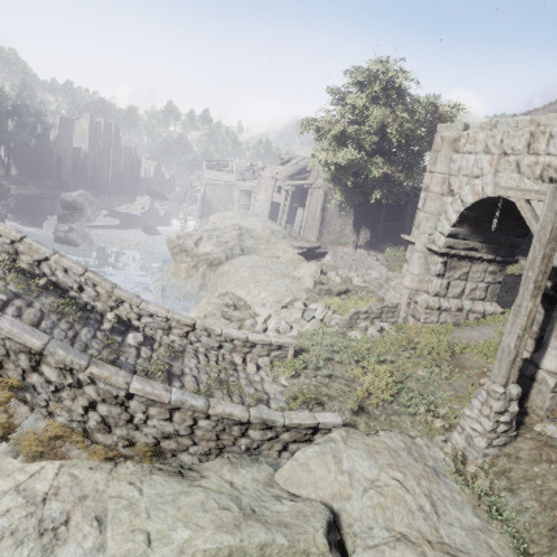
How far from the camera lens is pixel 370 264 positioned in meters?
22.4

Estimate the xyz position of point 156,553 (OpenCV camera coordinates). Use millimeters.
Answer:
(-1541, 3528, 5469)

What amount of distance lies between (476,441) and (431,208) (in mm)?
7581

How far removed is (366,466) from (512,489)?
2399mm

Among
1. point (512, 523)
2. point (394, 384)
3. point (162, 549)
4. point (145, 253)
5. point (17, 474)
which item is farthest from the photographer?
point (145, 253)

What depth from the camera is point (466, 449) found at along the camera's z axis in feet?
24.9

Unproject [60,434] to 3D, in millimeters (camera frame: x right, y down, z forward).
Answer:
(-3536, 2541, 7075)

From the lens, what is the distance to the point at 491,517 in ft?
20.9

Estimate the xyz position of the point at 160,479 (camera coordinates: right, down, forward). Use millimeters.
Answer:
(-1902, 3286, 6965)

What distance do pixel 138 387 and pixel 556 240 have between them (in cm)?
736

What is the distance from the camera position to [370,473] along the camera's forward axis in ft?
23.1

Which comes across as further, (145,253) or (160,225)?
(160,225)

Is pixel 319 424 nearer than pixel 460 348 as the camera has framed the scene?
Yes

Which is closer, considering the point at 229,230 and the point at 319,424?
the point at 319,424

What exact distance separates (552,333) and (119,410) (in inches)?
332

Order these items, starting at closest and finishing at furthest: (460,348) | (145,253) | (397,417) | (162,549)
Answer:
1. (162,549)
2. (397,417)
3. (460,348)
4. (145,253)

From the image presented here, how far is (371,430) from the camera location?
28.6ft

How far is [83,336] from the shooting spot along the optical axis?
8834 millimetres

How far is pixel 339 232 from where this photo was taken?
123ft

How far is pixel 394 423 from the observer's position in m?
8.80

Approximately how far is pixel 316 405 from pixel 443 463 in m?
3.00

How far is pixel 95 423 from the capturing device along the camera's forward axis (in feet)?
23.7

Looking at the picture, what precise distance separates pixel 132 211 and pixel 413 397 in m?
50.9
